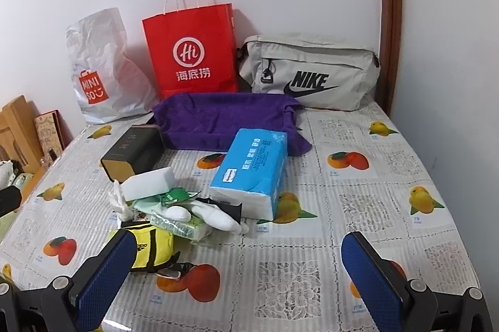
- Check whether the blue tissue pack at pixel [248, 176] measures more than 62 millimeters from side to side. Yes or no?
- yes
- Which is the closer of the two, the purple towel at pixel [205, 121] or the blue tissue pack at pixel [248, 176]?
- the blue tissue pack
- Now find how far the blue tissue pack at pixel [248, 176] is from the purple towel at pixel [205, 121]. A rough figure will do.
- roughly 284 millimeters
